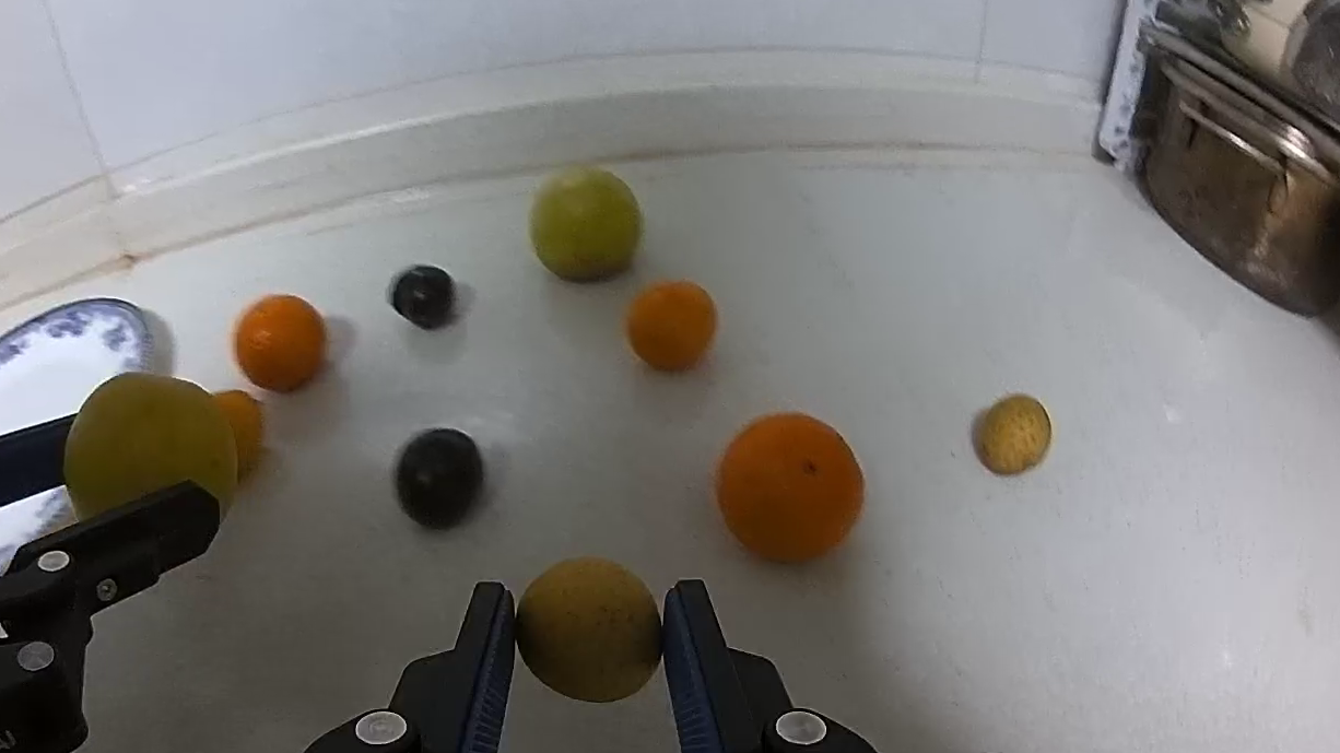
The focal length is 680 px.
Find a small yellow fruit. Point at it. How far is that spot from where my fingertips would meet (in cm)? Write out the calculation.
Where the fingertips would meet: at (590, 607), depth ≈ 12.9 cm
Small yellow fruit: at (590, 631), depth ≈ 10.9 cm
Ahead = object depth − fingertip depth = 10.9 − 12.9 = -2.0 cm
Right of the fingertips ≈ 0.0 cm
Down from the fingertips ≈ -0.2 cm
Straight-line distance = √(ahead² + right² + down²) = √((-2.0)² + 0.0² + (-0.2)²) = 2.0 cm
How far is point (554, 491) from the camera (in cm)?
21.0
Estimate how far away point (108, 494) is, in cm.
13.7
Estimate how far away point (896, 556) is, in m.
0.181
